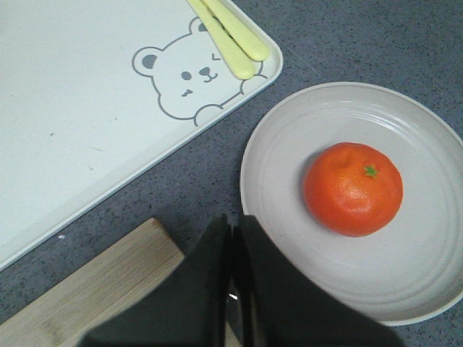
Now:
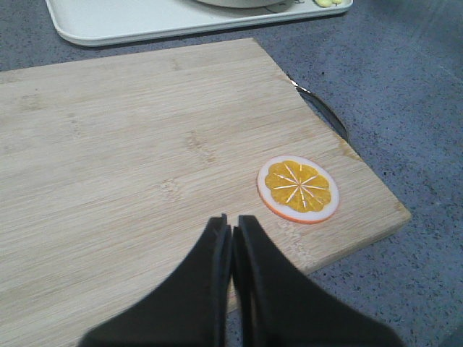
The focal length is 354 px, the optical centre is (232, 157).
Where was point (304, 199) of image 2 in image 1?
out of view
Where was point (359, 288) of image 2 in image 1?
out of view
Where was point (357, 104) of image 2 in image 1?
hidden
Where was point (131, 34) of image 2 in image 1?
out of view
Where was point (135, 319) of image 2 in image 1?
on the gripper
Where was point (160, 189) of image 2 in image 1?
out of view
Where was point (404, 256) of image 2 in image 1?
out of view
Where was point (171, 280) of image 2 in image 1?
on the gripper
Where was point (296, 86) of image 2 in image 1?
hidden
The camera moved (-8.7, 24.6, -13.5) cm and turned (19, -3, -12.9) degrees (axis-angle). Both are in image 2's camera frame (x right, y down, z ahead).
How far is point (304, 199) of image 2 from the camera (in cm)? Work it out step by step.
Same point in image 1: out of view, so can't triangulate
Depth: about 24.3 cm
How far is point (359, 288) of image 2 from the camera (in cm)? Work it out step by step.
Same point in image 1: out of view, so can't triangulate
Depth: about 22.8 cm
